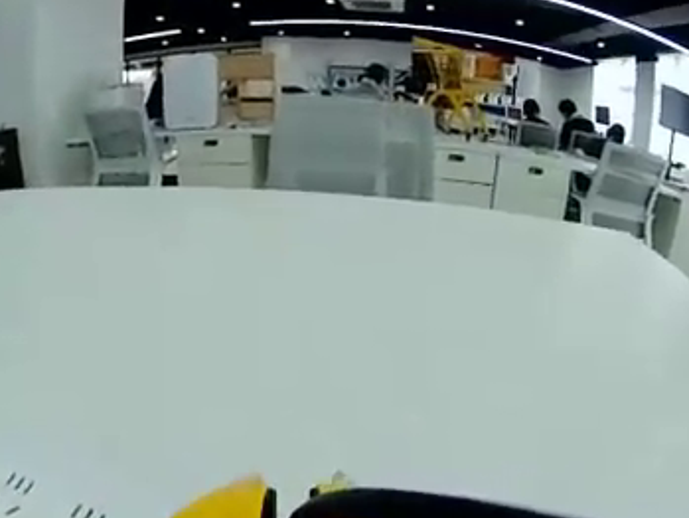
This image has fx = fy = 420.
Tell me the distance between the camera and pixel (634, 360). ~0.26 m
Tell me the distance between the camera and pixel (551, 186). ~1.84 m
Tell me the distance between the camera and pixel (334, 60). ~4.82 m
Tell me the distance between the camera and pixel (397, 10). ~4.77 m
Tell me the distance between the camera and pixel (119, 2). ~2.43 m
